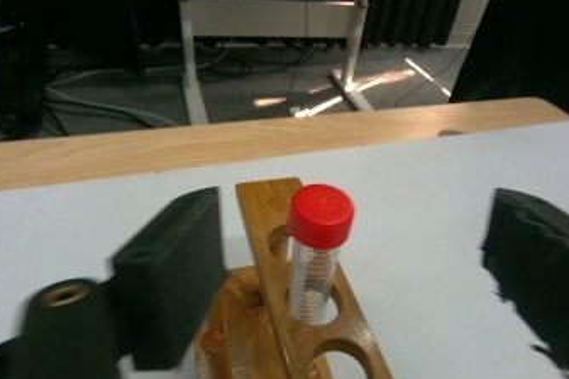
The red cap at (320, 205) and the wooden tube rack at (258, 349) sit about 12 cm from each other.
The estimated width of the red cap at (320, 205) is 2 cm.
